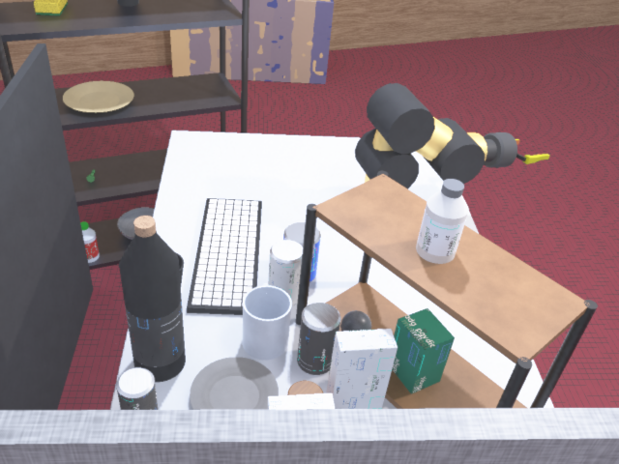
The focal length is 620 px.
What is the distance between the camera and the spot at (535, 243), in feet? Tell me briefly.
Depth: 8 feet.
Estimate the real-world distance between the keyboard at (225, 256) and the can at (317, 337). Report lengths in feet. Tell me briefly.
Around 1 foot, point to point.
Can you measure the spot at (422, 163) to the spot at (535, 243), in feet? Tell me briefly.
About 3 feet.
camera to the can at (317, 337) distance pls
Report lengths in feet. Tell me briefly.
Roughly 3 feet.
